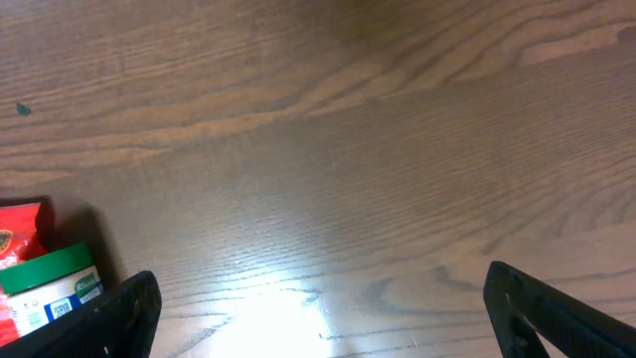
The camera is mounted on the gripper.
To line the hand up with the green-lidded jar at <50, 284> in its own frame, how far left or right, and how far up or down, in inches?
9.0 inches left, then 5.0 inches down
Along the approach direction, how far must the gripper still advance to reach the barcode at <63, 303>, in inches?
approx. 5.2 inches
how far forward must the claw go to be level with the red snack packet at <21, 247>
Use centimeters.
approx. 17.6 centimeters
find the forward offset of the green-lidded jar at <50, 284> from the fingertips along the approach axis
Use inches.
approx. 5.4 inches
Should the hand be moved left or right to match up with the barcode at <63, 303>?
left
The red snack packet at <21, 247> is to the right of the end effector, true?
no
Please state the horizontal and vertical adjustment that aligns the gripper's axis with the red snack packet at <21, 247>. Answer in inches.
11.1 inches left, then 4.6 inches down
